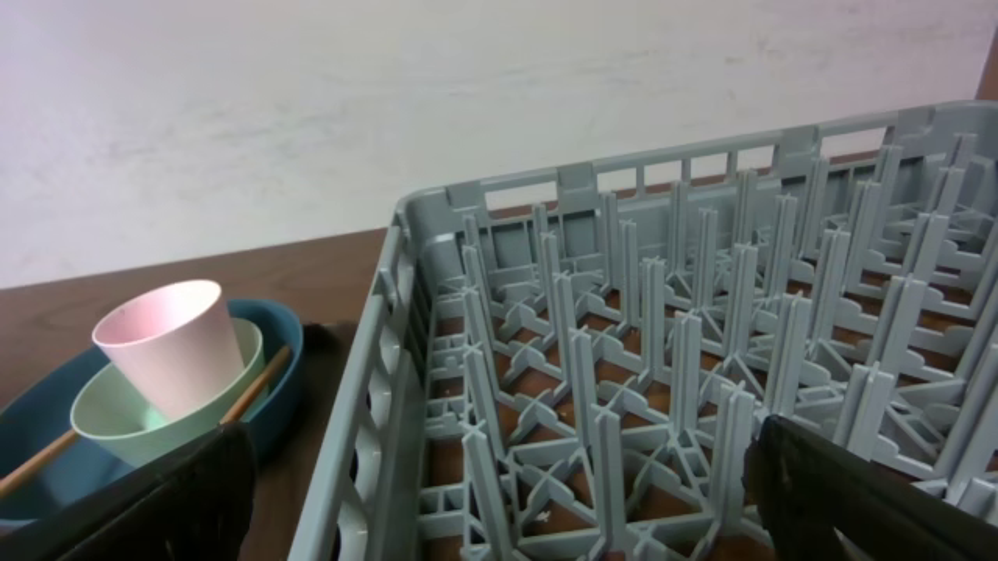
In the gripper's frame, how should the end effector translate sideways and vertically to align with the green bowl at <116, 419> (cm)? 25.8 left; 15.7 down
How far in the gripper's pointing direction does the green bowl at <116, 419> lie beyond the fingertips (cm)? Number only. 19.5
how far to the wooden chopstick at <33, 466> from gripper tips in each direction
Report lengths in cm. 26.5 left; 14.6 down; 14.3 forward
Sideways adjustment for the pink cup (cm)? 20.0 left
